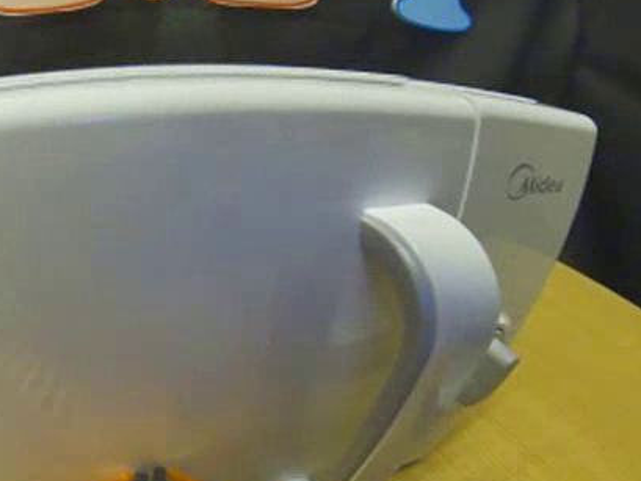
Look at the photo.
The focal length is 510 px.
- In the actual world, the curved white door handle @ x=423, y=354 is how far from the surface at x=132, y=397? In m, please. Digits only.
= 0.073
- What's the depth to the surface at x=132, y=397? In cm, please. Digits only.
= 11.1
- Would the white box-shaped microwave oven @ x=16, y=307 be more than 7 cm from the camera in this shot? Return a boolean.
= True
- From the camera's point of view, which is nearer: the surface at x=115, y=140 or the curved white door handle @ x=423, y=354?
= surface at x=115, y=140
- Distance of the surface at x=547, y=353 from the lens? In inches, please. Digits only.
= 16.2
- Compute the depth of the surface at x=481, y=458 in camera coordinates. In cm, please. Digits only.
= 28.2
